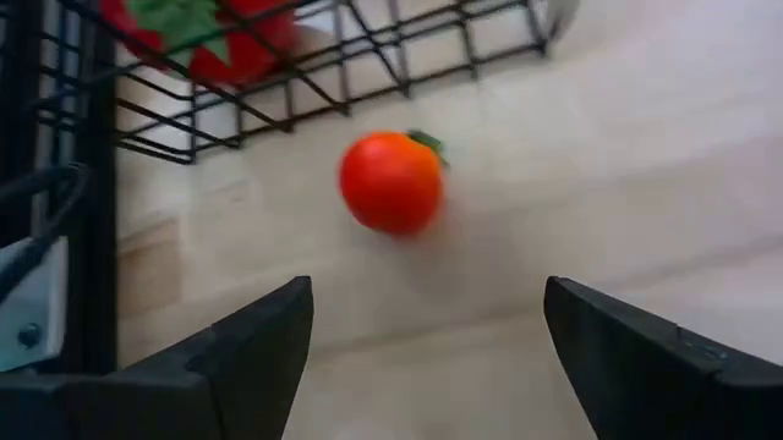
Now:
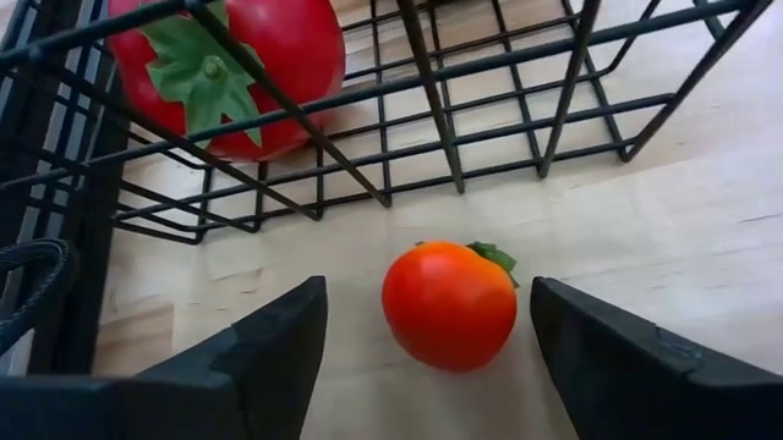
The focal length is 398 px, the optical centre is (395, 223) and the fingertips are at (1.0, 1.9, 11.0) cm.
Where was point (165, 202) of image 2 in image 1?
[159, 119]
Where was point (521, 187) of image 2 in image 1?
[460, 89]
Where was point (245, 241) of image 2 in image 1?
[231, 156]
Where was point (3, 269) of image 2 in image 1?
[30, 194]
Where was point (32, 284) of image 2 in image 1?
[56, 206]
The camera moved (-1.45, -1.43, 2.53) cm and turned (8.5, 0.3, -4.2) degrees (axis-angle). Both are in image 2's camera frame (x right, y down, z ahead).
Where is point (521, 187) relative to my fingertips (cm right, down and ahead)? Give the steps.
In image 1: (460, 89)
Lens distortion: small
Without the rotation = (460, 89) rotated by (-8.5, -0.3, 4.2) degrees = (463, 157)
Parallax in x = 463 − 521 = -58 px
Pixels from centre = 463 − 395 = 68 px
Depth = (focal length × move right − pixels from centre × move ahead) / parallax = (398 × (-1.45) − 68 × 2.53) / (-58) = (-577.1 − 172.04) / (-58) = -749.14 / (-58) = 12.9 cm
Right of the camera = (x − centre x) × depth / focal length = (521 − 395) × 12.9 / 398 = 4.1 cm
Down from the camera = (y − centre y) × depth / focal length = (187 − 223) × 12.9 / 398 = -1.2 cm
From the fingertips = (right, down, depth) − fingertips = (4.1, -1.2, 12.9) − (1.0, 1.9, 11.0) = (3.1, -3.1, 1.9) cm
Would closing now pinch that exact spot? no
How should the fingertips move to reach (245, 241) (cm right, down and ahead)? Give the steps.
In image 1: (231, 156)
Lens distortion: small
Without the rotation = (231, 156) rotated by (-8.5, -0.3, 4.2) degrees = (234, 204)
Parallax in y = 204 − 241 = -37 px
Pixels from centre = 204 − 223 = -19 px
Depth = (focal length × move down − pixels from centre × move ahead) / parallax = (398 × (-1.43) − (-19) × 2.53) / (-37) = (-569.14 − (-48.07)) / (-37) = -521.07 / (-37) = 14.1 cm
Right of the camera = (x − centre x) × depth / focal length = (245 − 395) × 14.1 / 398 = -5.3 cm
Down from the camera = (y − centre y) × depth / focal length = (241 − 223) × 14.1 / 398 = 0.6 cm
From the fingertips = (right, down, depth) − fingertips = (-5.3, 0.6, 14.1) − (1.0, 1.9, 11.0) = (-6.3, -1.3, 3.1) cm
Would closing now pinch that exact spot? no
